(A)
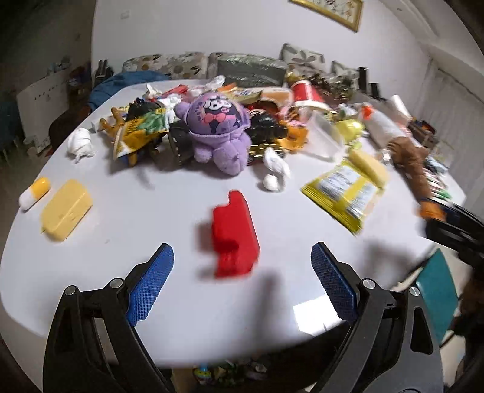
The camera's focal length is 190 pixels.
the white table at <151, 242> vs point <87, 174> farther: Point <87, 174>
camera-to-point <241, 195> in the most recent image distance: 0.152 m
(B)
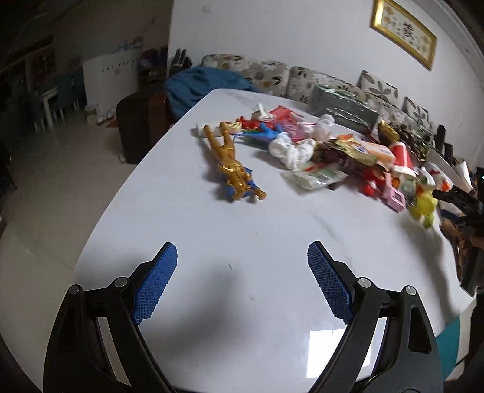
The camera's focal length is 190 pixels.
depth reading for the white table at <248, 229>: 0.205 m
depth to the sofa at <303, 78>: 1.282 m
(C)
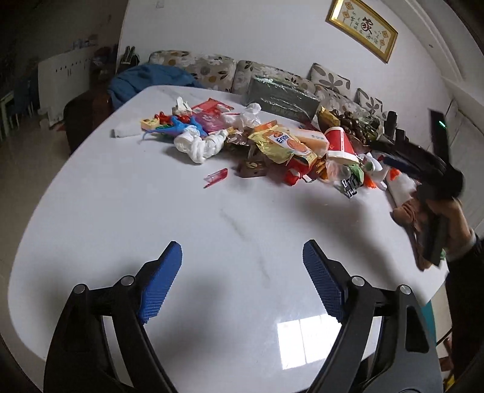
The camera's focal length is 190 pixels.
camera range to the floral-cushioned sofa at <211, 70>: 1.258 m
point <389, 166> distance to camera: 0.270 m
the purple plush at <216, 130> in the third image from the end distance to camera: 0.173 m
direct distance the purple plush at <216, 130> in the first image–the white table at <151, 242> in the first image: 0.118 m
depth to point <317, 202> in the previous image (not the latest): 0.251 m
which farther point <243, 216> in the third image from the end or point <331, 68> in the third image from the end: Point <331, 68> in the third image from the end
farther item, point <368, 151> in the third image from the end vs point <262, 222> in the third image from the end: Point <368, 151> in the third image from the end
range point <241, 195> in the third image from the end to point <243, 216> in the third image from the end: 0.022 m
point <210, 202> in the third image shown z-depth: 0.227 m
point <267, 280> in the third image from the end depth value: 0.125 m
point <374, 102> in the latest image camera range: 1.643 m
